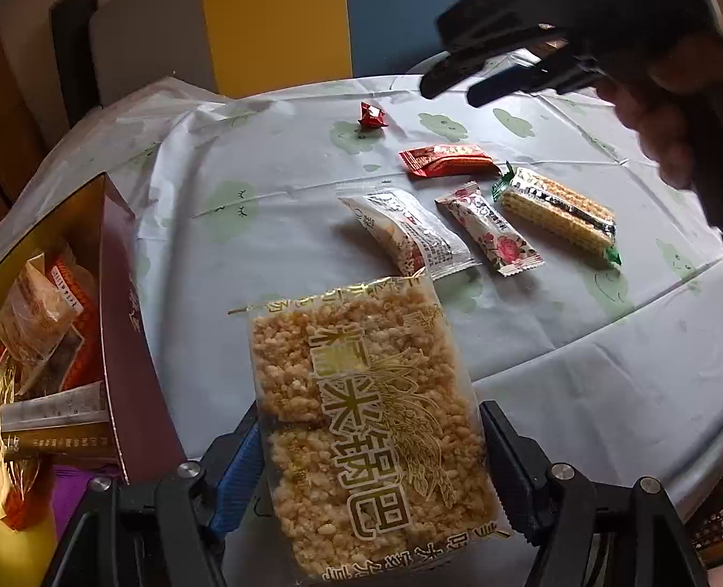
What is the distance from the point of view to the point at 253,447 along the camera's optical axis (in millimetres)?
87

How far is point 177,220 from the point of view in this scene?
0.724 ft

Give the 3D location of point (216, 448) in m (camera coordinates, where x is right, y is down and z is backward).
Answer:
(-0.041, 0.043, -0.079)

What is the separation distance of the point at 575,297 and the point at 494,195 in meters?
0.096

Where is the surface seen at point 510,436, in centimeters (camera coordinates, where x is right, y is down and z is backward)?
(4.3, 4.1, -8.1)

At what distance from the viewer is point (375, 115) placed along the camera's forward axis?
0.910 ft

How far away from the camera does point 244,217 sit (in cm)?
21.2

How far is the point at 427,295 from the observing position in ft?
0.384

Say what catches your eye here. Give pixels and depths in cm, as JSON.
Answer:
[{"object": "rice-cracker pack", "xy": [361, 422], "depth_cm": 9.2}, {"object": "wafer bar", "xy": [559, 214], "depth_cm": 19.3}, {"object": "gold-lined box", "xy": [126, 315], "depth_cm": 13.5}, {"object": "white sachet", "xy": [409, 235], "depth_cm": 17.4}]

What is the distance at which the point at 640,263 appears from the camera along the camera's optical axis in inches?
7.44

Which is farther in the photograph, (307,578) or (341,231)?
(341,231)

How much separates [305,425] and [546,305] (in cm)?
14.8

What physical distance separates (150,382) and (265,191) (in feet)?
0.506

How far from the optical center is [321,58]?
2.361 ft

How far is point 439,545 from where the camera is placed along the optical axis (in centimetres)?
7.0

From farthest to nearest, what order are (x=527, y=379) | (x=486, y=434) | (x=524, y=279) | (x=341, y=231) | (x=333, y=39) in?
(x=333, y=39) → (x=341, y=231) → (x=524, y=279) → (x=527, y=379) → (x=486, y=434)

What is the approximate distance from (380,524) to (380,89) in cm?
41.4

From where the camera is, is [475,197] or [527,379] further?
[475,197]
